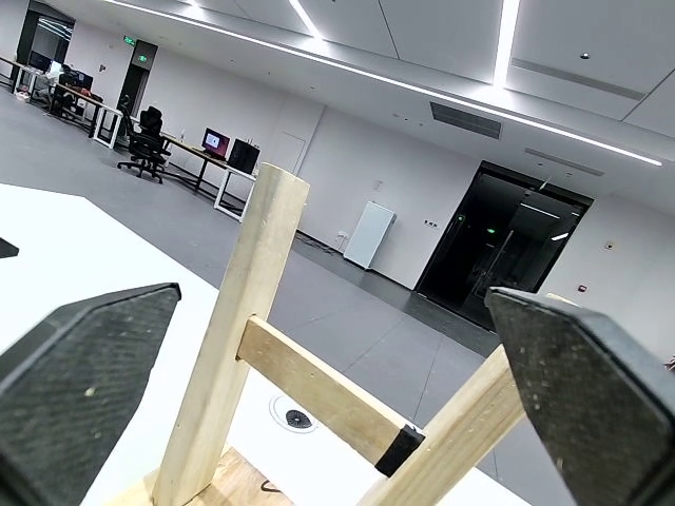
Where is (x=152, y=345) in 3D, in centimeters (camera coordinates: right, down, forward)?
(-4.8, 1.9, 8.3)

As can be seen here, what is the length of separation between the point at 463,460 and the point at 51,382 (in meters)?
0.154

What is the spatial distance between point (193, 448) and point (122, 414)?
0.143 m

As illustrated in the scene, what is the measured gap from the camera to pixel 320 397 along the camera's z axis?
0.177 meters

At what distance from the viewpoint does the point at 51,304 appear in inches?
13.74

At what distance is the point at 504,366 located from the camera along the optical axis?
13.9 cm

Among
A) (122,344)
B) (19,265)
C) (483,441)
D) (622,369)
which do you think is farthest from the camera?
(19,265)

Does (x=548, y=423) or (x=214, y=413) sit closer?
(x=548, y=423)

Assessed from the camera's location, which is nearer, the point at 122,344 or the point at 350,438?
the point at 122,344

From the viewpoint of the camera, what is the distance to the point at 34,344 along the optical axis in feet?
0.170

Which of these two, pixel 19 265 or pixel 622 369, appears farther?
pixel 19 265

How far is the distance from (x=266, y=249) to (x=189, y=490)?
0.158 m

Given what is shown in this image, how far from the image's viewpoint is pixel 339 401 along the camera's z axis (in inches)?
6.82

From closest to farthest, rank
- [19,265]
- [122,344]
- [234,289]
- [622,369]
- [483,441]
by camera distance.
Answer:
[622,369] < [122,344] < [483,441] < [234,289] < [19,265]

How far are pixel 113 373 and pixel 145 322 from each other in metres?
0.015

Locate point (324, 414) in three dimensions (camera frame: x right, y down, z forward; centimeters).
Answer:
(-0.7, 7.8, 17.5)

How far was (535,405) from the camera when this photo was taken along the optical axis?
0.072 metres

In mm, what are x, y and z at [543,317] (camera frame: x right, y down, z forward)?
(45, 10, 69)

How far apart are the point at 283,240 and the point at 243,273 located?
34 mm

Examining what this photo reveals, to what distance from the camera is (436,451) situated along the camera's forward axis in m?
0.147

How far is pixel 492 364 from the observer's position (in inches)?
5.80

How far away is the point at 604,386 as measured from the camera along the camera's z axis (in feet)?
0.174
